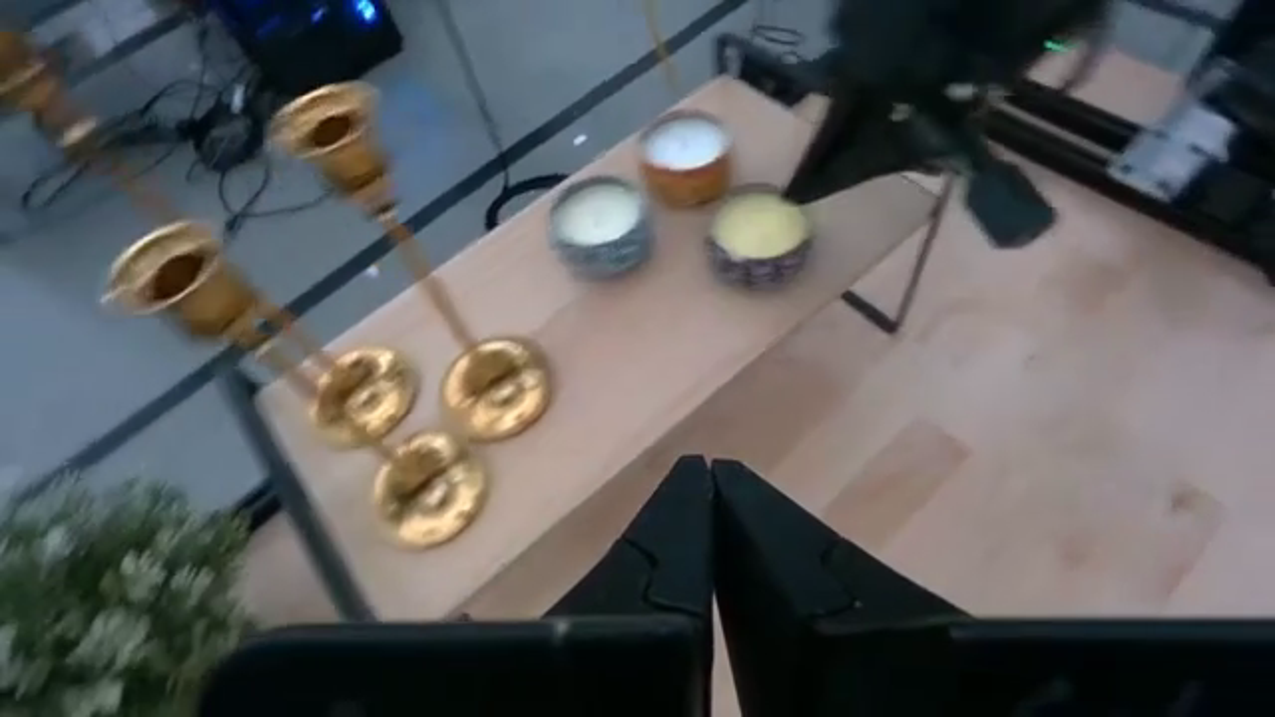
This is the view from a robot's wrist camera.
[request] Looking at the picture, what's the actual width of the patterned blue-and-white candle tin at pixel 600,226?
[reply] ~2.4 inches
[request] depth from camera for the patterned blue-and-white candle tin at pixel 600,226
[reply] ~15.4 inches
